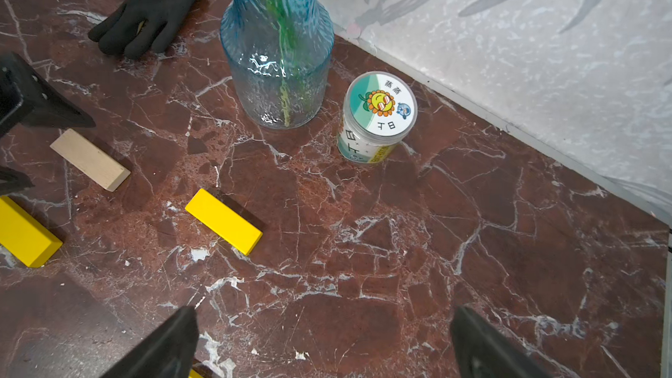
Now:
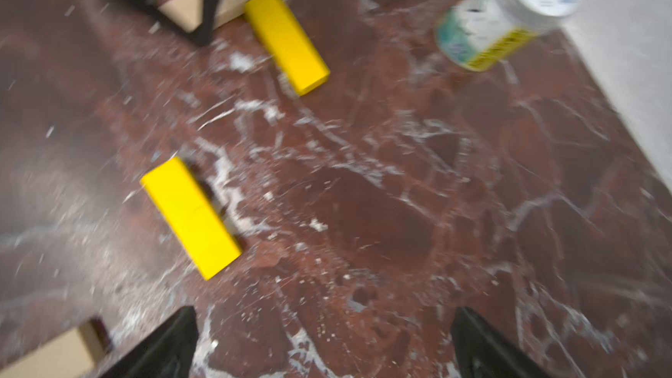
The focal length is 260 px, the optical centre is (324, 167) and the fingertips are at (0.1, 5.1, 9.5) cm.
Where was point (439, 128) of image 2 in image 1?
[368, 222]
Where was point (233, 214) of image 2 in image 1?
out of view
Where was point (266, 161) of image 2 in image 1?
[243, 324]
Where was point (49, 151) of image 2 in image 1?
out of view
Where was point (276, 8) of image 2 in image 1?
[210, 199]
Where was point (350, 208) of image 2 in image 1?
[322, 327]
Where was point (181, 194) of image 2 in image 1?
out of view
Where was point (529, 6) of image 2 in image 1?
[382, 134]
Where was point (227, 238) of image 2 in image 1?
out of view
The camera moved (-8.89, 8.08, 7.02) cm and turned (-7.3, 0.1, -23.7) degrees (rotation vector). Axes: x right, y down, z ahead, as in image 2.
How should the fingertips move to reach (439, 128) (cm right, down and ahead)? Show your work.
Same point in image 1: (368, 222)
Lens distortion: small
Without the rotation = (368, 222) rotated by (7.3, -0.1, 23.7) degrees = (348, 202)
Disparity in x = 348 - 439 = -91 px
Pixels from centre = 348 - 324 = 24 px
Depth = (focal length * move right - pixels from centre * move ahead) / disparity = (260 * (-8.89) - 24 * 7.02) / (-91) = (-2311.4 - 168.48) / (-91) = -2479.88 / (-91) = 27.3 cm
Right of the camera: about 12.1 cm
Down from the camera: about -3.8 cm
From the fingertips = (right, down, depth) - fingertips = (12.1, -3.8, 27.3) - (0.1, 5.1, 9.5) = (12.0, -8.9, 17.8) cm
Between the fingers? no
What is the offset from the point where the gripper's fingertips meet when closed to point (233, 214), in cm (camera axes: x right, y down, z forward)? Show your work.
Same point in image 1: out of view, so can't triangulate
Estimated depth: about 22.6 cm
Right of the camera: about -7.9 cm
Down from the camera: about 3.7 cm
From the fingertips = (right, down, depth) - fingertips = (-7.9, 3.7, 22.6) - (0.1, 5.1, 9.5) = (-8.0, -1.4, 13.1) cm
Between the fingers? no
